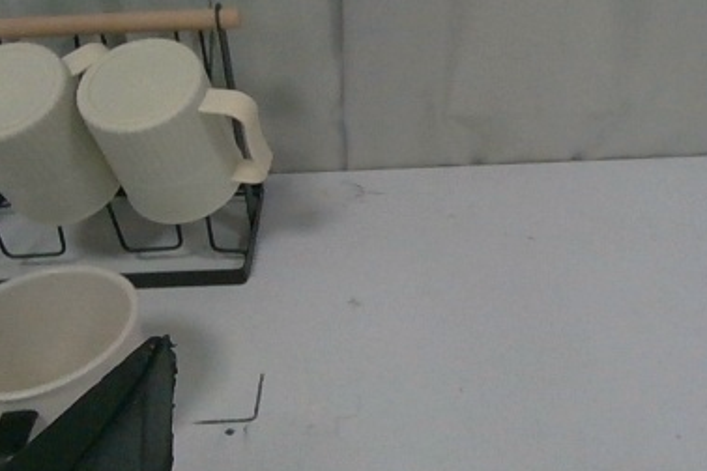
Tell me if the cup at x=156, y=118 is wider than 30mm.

yes

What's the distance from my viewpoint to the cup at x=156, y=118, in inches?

16.5

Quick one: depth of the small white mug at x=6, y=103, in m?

0.424

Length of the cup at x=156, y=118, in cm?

11.8

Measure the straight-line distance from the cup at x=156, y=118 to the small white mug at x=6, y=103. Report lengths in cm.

8.9

